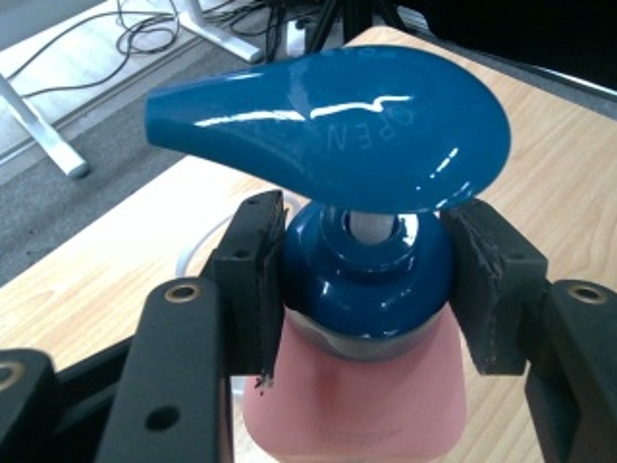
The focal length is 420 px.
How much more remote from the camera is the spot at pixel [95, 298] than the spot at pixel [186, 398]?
32.4 cm
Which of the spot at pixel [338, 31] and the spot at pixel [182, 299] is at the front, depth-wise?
the spot at pixel [182, 299]
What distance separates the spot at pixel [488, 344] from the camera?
8.0 cm
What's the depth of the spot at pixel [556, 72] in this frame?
127.6 cm
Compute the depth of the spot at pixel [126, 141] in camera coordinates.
146.8 cm
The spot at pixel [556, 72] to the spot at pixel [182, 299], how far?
154.2 cm
